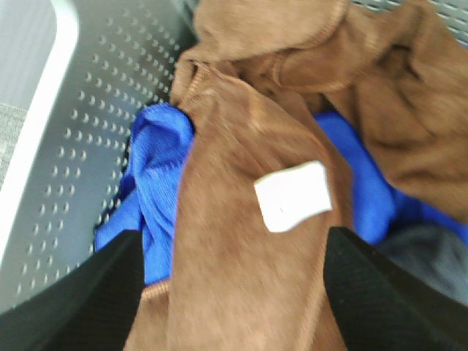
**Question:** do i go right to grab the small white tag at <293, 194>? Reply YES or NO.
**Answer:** YES

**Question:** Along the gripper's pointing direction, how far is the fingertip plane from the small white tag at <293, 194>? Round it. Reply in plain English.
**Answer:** For the fingertips to be even with the small white tag at <293, 194>, the arm must advance 5 cm.

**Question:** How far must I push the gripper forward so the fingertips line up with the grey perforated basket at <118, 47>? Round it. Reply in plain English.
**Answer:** Ignoring sideways offset, the grey perforated basket at <118, 47> is ahead of the fingertips along the gripper's axis by 11 cm.

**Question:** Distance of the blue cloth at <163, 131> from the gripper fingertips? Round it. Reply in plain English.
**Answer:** Measured at the fingertips, my distance to the blue cloth at <163, 131> is 15 cm.

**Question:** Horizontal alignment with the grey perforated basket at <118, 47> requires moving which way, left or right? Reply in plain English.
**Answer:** To line up with the grey perforated basket at <118, 47>, the gripper must shift left.

